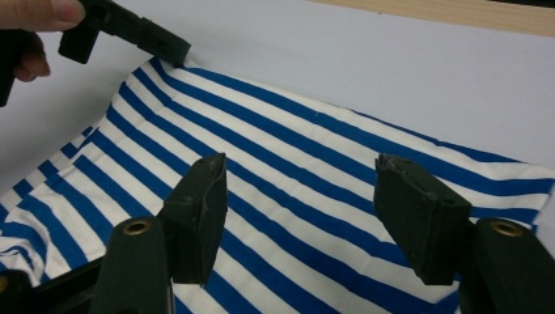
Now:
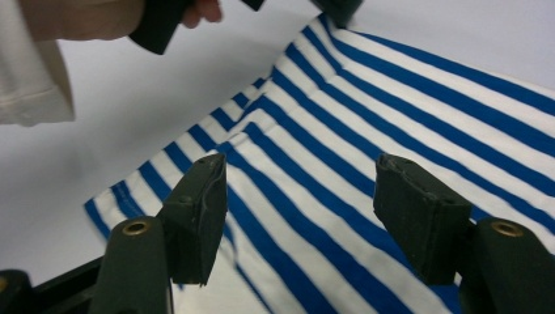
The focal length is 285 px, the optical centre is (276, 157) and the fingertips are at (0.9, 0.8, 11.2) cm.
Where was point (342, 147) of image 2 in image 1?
[156, 165]
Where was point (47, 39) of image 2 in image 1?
out of view
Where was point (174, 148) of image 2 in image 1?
[24, 185]
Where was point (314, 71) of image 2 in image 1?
[144, 105]
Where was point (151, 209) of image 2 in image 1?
out of view
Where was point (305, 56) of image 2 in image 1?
[136, 93]
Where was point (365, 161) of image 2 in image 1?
[172, 175]
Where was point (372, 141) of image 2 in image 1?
[181, 157]
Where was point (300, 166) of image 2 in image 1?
[120, 187]
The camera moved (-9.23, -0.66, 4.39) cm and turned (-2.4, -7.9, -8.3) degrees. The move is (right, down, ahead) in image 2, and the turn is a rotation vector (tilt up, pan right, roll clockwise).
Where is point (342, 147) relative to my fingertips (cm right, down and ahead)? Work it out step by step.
In image 1: (156, 165)
Lens distortion: small
Corrected for the turn = (156, 165) rotated by (2.4, 7.9, 8.3) degrees = (201, 139)
Disparity in x = 201 - 342 = -141 px
Pixels from centre = 201 - 276 = -75 px
Depth = (focal length * move right - pixels from centre * move ahead) / disparity = (285 * (-9.23) - (-75) * 4.39) / (-141) = (-2630.55 - (-329.25)) / (-141) = -2301.3 / (-141) = 16.3 cm
Right of the camera = (x - centre x) * depth / focal length = (342 - 276) * 16.3 / 285 = 3.8 cm
Down from the camera = (y - centre y) * depth / focal length = (147 - 157) * 16.3 / 285 = -0.6 cm
Offset = (right, down, depth) - fingertips = (3.8, -0.6, 16.3) - (0.9, 0.8, 11.2) = (2.9, -1.4, 5.1) cm
Between the fingers? no
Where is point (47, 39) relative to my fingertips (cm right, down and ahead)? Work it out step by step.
In image 1: out of view, so can't triangulate
Estimated depth ~ 12.5 cm
Right of the camera = (x - centre x) * depth / focal length = (47 - 276) * 12.5 / 285 = -10.0 cm
Down from the camera = (y - centre y) * depth / focal length = (39 - 157) * 12.5 / 285 = -5.2 cm
Offset = (right, down, depth) - fingertips = (-10.0, -5.2, 12.5) - (0.9, 0.8, 11.2) = (-10.9, -6.0, 1.3) cm
Between the fingers? no
